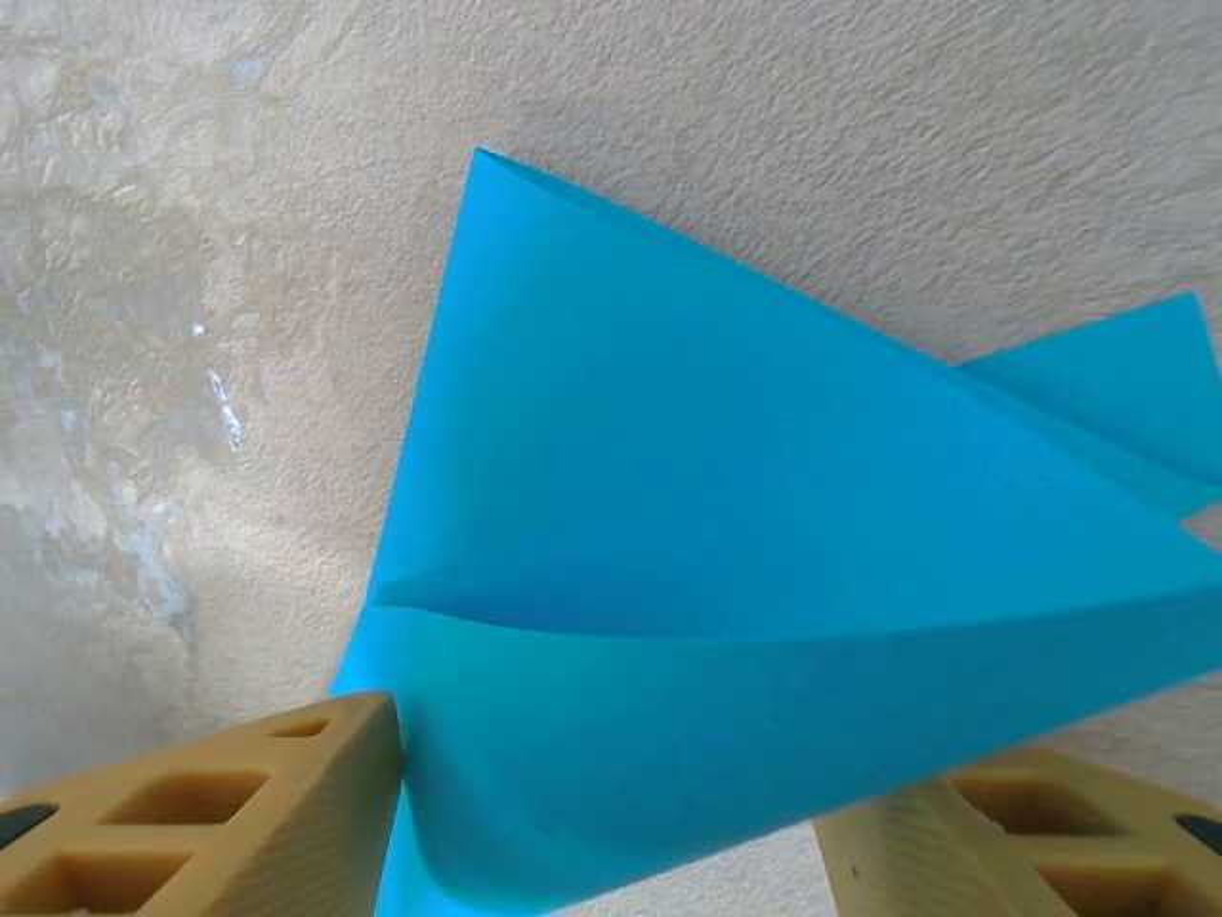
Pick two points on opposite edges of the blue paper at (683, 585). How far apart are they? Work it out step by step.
Physical span ≈ 9.0 cm
Edges: (386, 524), (1170, 685)
Span in the image = √((1170 - 386)² + (685 - 524)²) = 800 px
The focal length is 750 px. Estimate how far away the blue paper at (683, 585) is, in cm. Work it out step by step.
Depth = focal length × physical span / span in the image = 750 × 9.0 / 800 = 8.4 cm
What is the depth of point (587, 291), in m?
0.079
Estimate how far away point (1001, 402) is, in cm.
6.8
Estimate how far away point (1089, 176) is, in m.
0.063
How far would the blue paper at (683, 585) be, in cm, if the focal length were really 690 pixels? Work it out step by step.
Depth = focal length × physical span / span in the image = 690 × 9.0 / 800 = 7.8 cm
